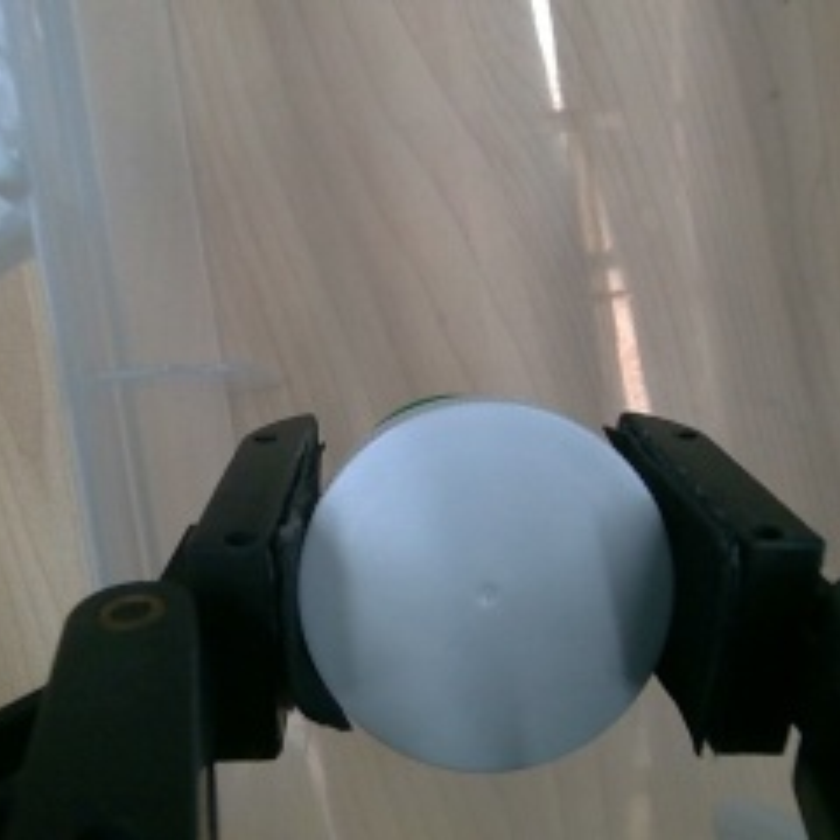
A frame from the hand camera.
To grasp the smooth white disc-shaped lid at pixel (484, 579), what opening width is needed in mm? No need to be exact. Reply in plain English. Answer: 37mm or so.
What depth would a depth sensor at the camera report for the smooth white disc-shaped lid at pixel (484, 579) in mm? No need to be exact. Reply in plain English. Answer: Roughly 73mm.
